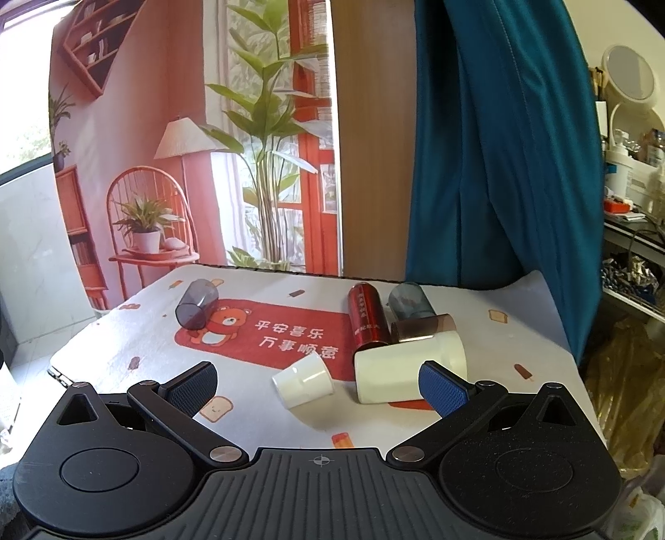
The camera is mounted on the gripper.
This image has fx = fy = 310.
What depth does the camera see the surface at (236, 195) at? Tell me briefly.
36.3 inches, roughly.
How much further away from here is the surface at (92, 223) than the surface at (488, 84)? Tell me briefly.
Around 26.0 inches deeper.
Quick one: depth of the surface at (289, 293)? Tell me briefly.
27.2 inches, roughly.
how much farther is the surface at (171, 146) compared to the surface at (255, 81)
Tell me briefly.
About 4.6 inches further away.
